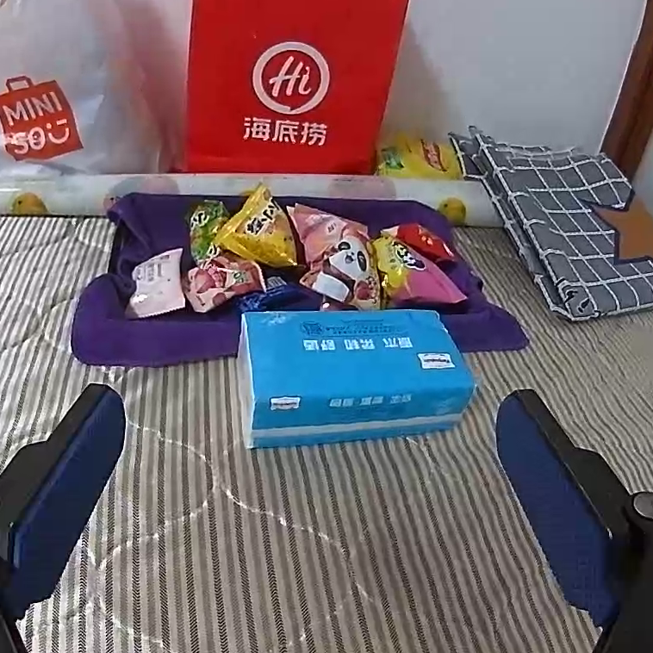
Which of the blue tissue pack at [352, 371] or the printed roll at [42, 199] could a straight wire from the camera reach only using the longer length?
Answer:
The printed roll
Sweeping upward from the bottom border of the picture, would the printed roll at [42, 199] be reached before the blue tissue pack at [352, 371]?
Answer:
No
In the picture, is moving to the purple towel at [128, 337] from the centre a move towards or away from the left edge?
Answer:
Towards
